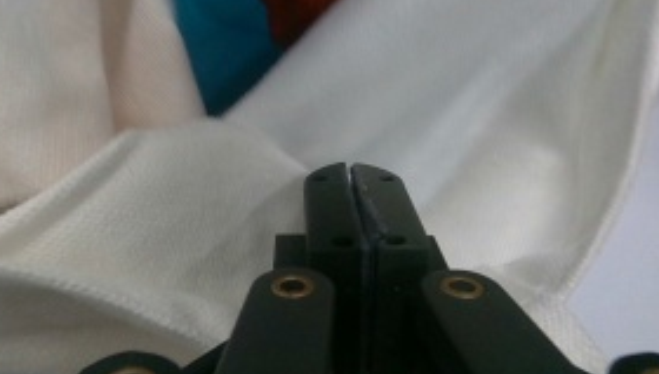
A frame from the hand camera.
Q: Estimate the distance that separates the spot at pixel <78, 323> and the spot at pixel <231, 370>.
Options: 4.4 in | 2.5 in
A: 2.5 in
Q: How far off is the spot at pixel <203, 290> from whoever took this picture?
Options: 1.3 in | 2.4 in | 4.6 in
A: 4.6 in
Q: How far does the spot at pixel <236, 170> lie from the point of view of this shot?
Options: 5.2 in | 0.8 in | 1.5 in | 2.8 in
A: 5.2 in
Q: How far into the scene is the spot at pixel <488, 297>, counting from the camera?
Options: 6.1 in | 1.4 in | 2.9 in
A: 2.9 in
